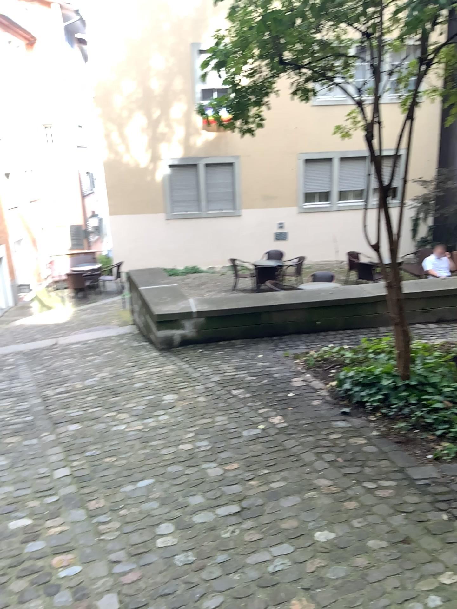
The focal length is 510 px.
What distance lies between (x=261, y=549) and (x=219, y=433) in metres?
1.17

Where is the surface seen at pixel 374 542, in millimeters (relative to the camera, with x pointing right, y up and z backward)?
(628, -1052, -2184)

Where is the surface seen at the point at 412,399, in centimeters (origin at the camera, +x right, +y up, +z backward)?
(125, -69, -346)

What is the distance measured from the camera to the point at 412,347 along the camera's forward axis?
4301 millimetres

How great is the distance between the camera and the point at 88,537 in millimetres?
2307

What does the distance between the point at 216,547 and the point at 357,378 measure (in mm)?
2022

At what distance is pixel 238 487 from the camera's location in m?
2.65

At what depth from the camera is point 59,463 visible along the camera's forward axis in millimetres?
2988

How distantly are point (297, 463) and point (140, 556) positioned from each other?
1.05 metres

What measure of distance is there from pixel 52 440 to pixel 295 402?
67.1 inches

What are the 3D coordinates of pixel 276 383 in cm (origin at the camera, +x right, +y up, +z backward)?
(40, -69, -413)

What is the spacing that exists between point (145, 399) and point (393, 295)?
6.70ft

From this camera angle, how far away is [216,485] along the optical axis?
2.68 meters

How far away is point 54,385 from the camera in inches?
175

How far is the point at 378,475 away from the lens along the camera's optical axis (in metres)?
2.71

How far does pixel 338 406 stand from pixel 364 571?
64.3 inches

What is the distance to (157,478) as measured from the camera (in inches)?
109

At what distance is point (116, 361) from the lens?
196 inches
